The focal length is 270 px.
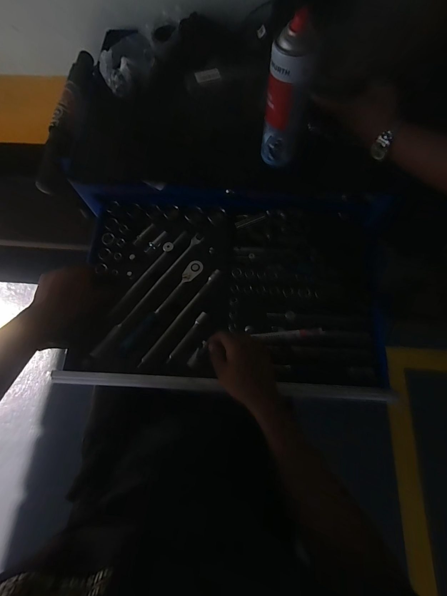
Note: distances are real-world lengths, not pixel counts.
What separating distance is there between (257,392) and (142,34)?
81.1cm

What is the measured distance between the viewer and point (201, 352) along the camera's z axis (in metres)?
0.511

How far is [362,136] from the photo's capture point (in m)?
0.497

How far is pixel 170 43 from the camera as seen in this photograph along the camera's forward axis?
0.601 m

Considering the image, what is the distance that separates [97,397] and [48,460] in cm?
101.9

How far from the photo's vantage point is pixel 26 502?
1162 mm

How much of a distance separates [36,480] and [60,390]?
1.243 ft

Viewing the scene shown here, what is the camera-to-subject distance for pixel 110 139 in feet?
1.854

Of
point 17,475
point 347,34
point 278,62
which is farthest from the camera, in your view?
point 17,475

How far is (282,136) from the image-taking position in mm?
494

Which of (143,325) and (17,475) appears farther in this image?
(17,475)

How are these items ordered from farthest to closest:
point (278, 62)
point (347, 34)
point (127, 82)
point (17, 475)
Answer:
point (17, 475), point (127, 82), point (347, 34), point (278, 62)

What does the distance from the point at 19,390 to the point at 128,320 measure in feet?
3.948

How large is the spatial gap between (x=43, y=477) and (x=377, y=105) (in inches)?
67.95

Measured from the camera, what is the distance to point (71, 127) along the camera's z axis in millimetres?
612

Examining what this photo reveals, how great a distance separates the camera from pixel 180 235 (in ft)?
1.952

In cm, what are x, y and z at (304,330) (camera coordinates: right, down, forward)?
(15.4, 6.2, 51.0)

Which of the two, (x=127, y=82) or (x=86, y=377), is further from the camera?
(x=127, y=82)

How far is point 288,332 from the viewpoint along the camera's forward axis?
511mm

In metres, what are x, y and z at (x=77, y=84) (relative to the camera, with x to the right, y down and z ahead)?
(-0.356, -0.521, 0.653)

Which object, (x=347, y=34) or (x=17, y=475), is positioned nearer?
(x=347, y=34)

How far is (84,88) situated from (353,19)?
56.5 cm

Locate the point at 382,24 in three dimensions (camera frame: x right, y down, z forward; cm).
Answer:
(24.4, -42.0, 41.1)
